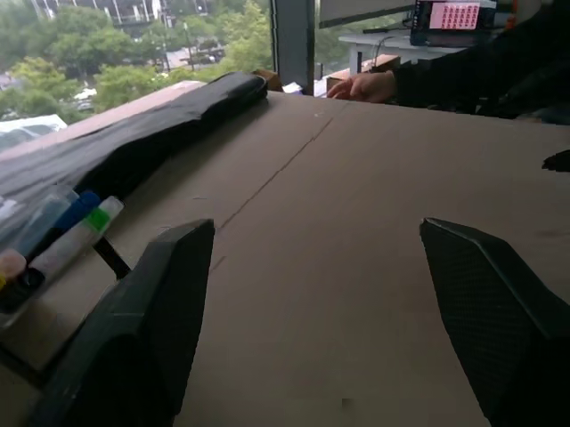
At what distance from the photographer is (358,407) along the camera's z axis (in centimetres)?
17.0

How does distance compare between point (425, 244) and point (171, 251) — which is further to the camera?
point (425, 244)

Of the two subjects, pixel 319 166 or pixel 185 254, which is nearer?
pixel 185 254

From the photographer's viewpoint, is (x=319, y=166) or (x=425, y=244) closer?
(x=425, y=244)

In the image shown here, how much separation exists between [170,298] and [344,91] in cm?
68.0

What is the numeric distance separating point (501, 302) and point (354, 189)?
30.5 cm

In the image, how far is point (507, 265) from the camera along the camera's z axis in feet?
0.226

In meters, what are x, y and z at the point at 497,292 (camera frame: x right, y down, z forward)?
(0.041, 0.015, 0.067)

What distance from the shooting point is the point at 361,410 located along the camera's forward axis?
0.168 metres

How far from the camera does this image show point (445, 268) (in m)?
0.088

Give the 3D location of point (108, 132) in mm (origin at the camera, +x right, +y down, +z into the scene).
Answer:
(-218, -102, 431)

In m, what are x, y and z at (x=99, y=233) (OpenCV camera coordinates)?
(-0.097, 0.010, 0.183)

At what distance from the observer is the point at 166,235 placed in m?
0.080

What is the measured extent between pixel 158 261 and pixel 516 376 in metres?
0.071

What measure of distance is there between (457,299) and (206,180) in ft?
1.177

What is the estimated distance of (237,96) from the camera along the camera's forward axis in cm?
57.2

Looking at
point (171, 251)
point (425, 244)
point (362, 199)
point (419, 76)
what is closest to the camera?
point (171, 251)

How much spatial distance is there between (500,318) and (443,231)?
0.028m

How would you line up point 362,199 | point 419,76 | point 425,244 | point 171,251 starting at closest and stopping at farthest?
point 171,251 < point 425,244 < point 362,199 < point 419,76

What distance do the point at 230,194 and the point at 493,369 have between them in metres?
0.330

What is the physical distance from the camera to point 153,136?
42.3cm

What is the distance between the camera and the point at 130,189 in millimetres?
399

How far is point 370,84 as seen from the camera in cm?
69.0
